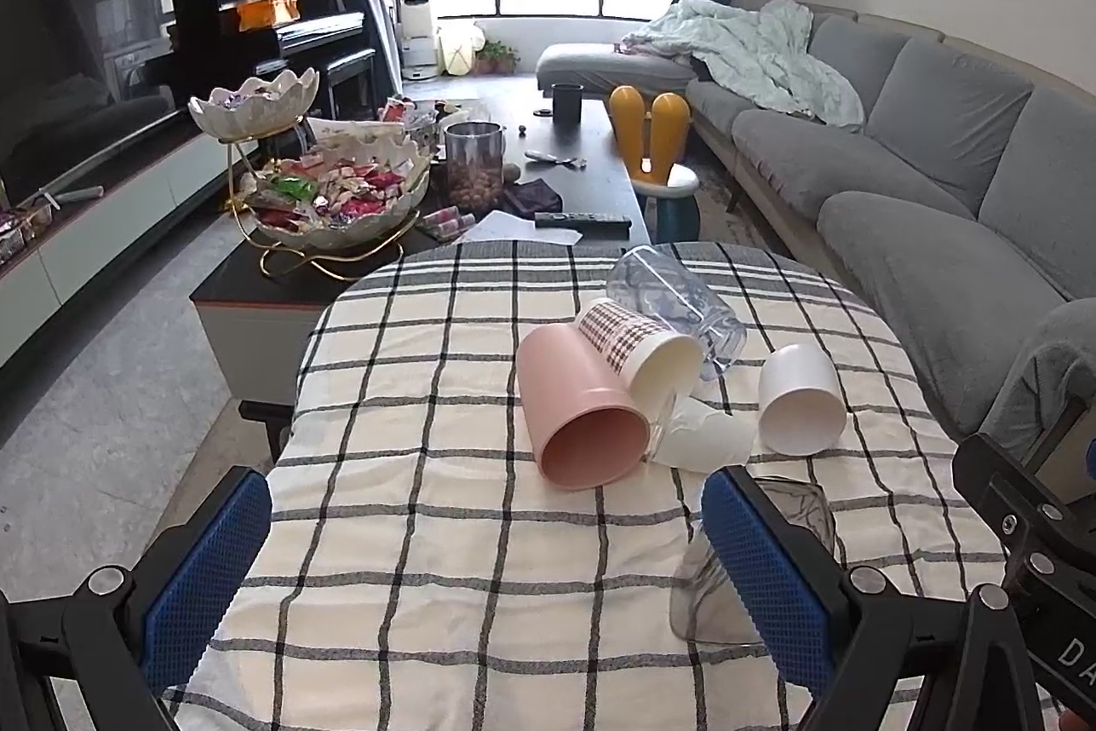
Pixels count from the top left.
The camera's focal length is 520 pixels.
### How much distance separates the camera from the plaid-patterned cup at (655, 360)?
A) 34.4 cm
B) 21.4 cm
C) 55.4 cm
A

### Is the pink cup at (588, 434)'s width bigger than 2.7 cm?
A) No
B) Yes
B

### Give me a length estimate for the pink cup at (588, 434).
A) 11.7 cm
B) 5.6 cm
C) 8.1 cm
A

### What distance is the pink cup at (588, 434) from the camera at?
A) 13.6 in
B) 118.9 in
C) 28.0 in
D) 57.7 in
A

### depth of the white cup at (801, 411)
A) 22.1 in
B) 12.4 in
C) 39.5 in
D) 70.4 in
B

